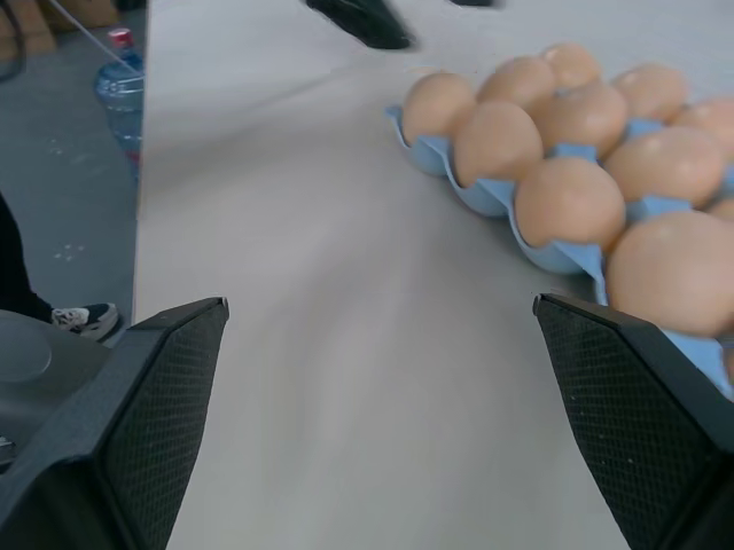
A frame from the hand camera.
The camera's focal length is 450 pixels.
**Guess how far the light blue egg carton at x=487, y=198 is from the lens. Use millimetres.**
204 millimetres.

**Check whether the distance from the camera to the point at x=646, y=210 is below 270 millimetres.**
Yes.

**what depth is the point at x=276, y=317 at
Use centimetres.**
19.1 centimetres.

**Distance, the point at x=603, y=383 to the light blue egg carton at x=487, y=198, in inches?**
5.5 inches.

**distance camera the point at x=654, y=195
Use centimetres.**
18.4 centimetres.

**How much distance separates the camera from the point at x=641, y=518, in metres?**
0.066 metres.

